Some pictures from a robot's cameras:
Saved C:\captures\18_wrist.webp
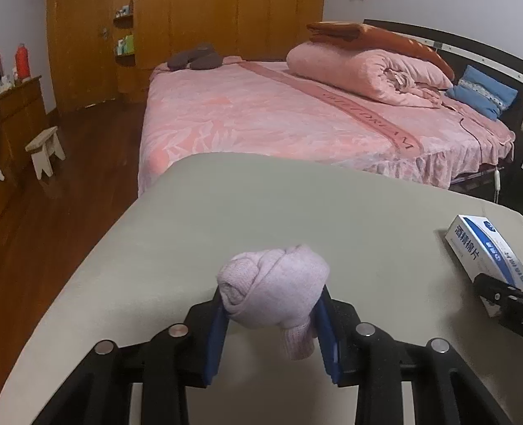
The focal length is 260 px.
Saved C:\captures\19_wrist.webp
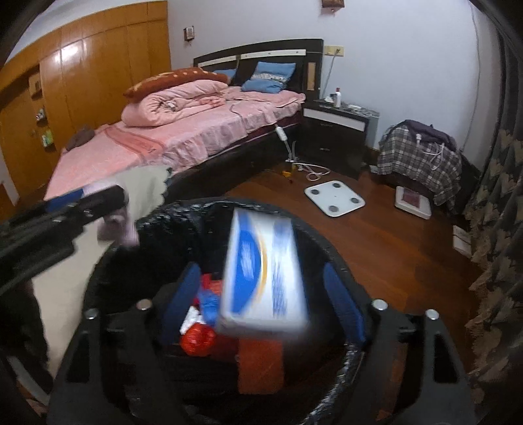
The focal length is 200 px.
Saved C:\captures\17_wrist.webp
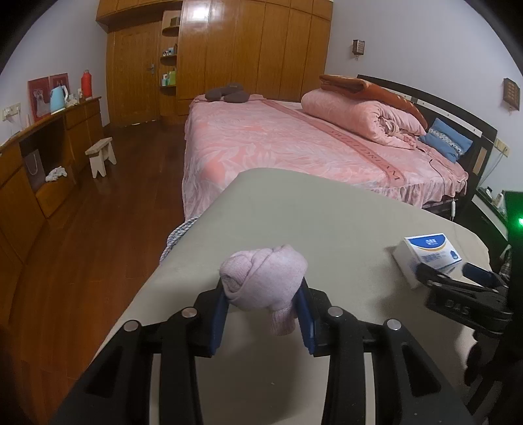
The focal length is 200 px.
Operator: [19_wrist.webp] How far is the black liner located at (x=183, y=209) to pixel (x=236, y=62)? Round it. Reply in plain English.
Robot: Straight-line distance, the black liner located at (x=183, y=209) to pixel (x=236, y=62): 218 centimeters.
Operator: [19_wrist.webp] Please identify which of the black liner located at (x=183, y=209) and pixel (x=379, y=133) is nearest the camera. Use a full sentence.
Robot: Between pixel (x=379, y=133) and the black liner located at (x=183, y=209), the nearer to the camera turns out to be the black liner located at (x=183, y=209).
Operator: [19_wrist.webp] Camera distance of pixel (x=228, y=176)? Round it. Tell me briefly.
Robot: The scene depth at pixel (x=228, y=176) is 119 centimeters.
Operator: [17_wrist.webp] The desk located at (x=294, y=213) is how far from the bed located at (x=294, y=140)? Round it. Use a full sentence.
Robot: As the crow flies, the bed located at (x=294, y=140) to the desk located at (x=294, y=213) is 51 centimeters.
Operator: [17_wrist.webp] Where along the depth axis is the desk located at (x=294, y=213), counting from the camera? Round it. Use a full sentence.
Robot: The estimated depth of the desk located at (x=294, y=213) from the camera is 25 centimeters.
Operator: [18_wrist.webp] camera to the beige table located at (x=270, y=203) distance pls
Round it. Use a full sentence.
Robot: The image puts the beige table located at (x=270, y=203) at a depth of 25 centimeters.
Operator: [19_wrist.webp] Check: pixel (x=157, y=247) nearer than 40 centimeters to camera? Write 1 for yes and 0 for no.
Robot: 1
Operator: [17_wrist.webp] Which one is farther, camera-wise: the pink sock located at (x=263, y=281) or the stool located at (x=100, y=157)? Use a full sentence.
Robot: Out of the pink sock located at (x=263, y=281) and the stool located at (x=100, y=157), the one further from the camera is the stool.
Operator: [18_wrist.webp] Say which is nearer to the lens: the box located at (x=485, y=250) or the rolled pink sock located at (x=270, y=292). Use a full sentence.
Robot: Comparing the box located at (x=485, y=250) and the rolled pink sock located at (x=270, y=292), the smaller distance from the camera belongs to the rolled pink sock.
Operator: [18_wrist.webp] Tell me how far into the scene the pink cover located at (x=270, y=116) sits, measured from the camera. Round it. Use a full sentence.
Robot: The pink cover located at (x=270, y=116) is at a depth of 63 centimeters.
